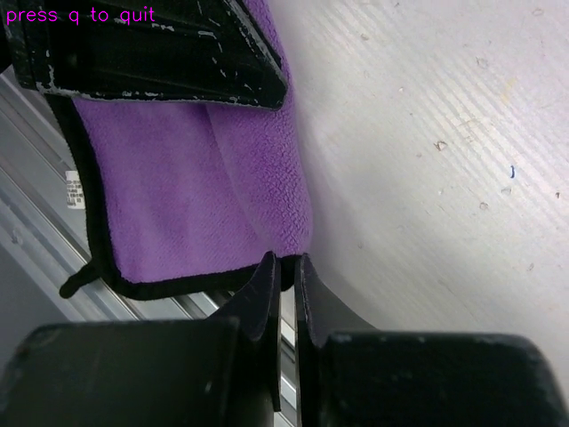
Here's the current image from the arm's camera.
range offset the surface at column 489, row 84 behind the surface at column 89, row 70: 3.0 centimeters
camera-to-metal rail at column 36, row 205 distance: 21.5 centimeters
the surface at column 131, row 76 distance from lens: 11.8 centimeters
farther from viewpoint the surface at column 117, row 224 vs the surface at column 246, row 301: The surface at column 117, row 224
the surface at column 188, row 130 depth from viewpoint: 16.6 centimeters
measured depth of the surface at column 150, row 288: 18.2 centimeters
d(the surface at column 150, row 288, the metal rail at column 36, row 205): 10.1 centimeters
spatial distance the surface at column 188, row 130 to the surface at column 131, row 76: 4.9 centimeters
